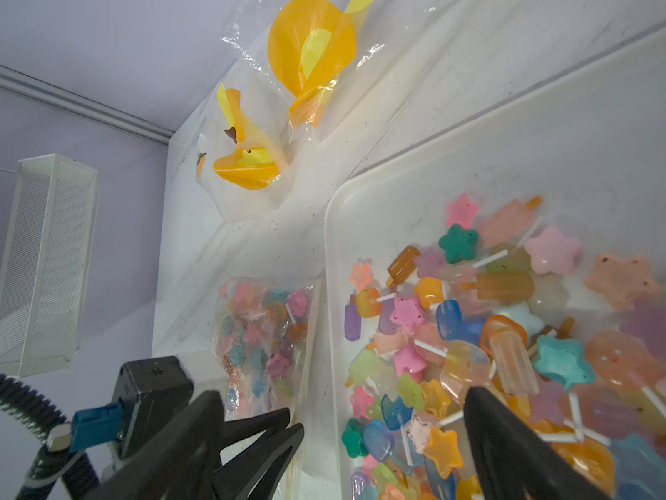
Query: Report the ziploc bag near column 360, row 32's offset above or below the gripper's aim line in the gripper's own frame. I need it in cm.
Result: 12.5 centimetres up
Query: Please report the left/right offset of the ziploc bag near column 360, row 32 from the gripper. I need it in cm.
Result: 1.3 centimetres right
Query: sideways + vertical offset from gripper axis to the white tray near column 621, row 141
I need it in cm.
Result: 13.6 centimetres right, 6.9 centimetres up
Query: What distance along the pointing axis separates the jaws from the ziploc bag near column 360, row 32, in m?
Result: 0.185 metres
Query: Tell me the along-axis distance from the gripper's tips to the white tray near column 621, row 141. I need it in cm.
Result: 8.1 centimetres
